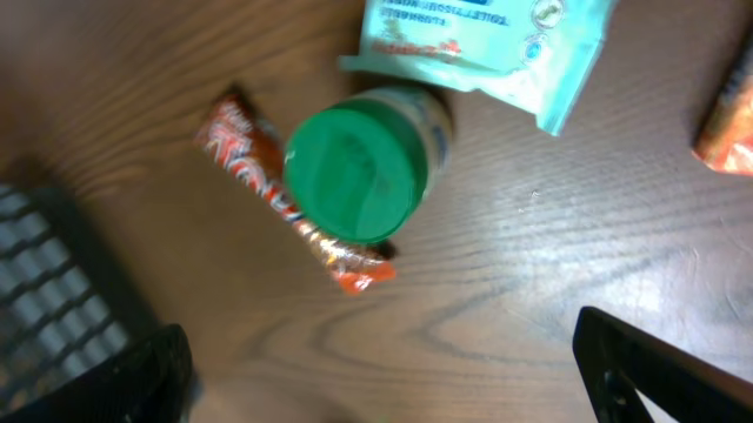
Prompt: How much up or down, in end-effector terms, separates the jaws' aim from the green cap in cm?
Response: Up 1.8 cm

Prompt: Looking at the image, is the teal packet situated on the gripper's left or right?
Response: Right

Prompt: how far sideways is the green cap from the tool tip
[cm]
Response: Left 0.8 cm

Prompt: Determine if the end effector, advanced 23 cm along its pointing direction, would still be short of the teal packet.
Response: No

Prompt: How far must I push the gripper forward so the fingertips line up with the green cap in cm?
Response: 9.0 cm

Prompt: What is the vertical displacement of the teal packet from the gripper axis in the end effector's frame in cm?
Response: Up 6.6 cm

